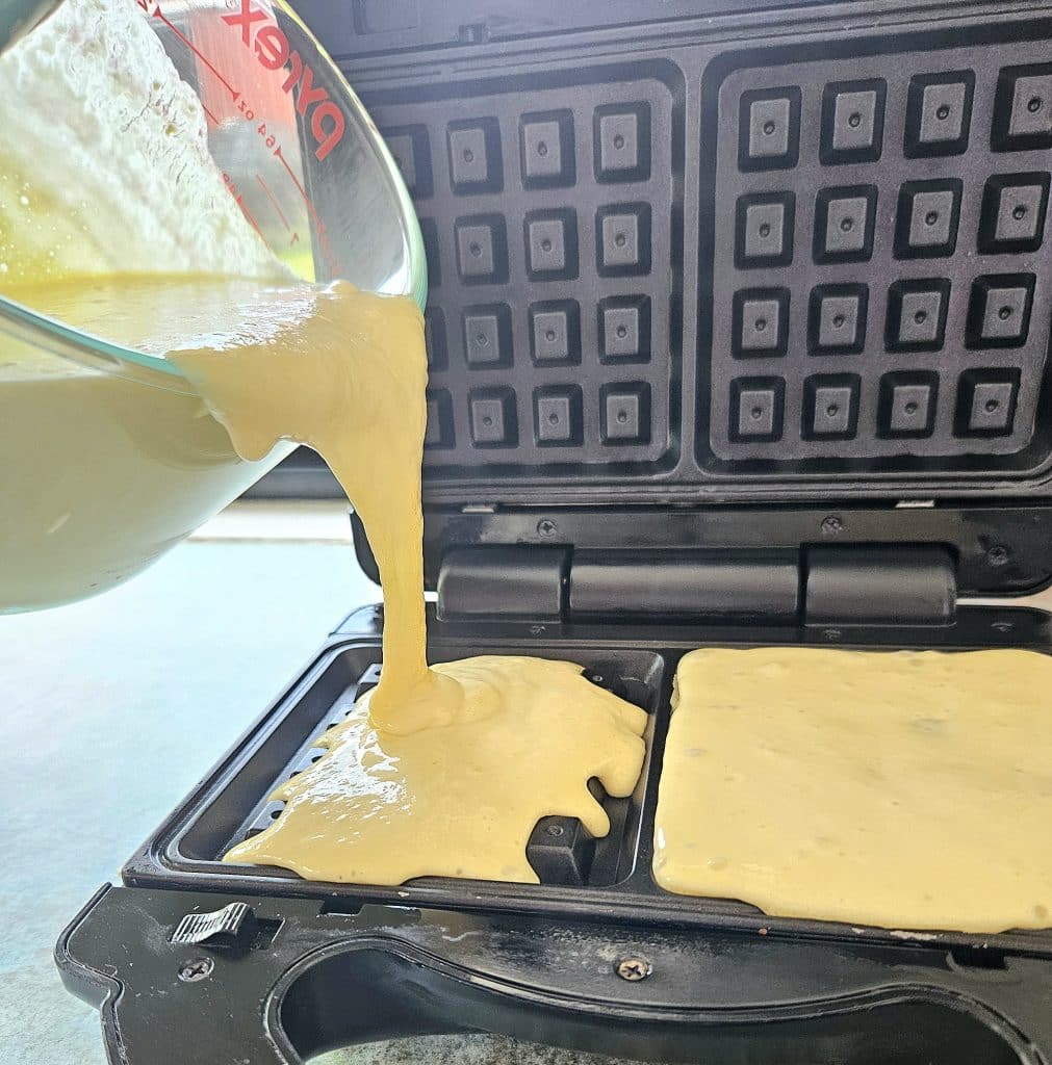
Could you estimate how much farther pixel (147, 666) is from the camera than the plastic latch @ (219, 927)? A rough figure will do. 17cm
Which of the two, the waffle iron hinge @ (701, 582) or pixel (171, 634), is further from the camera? pixel (171, 634)
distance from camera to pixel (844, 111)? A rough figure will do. 39cm
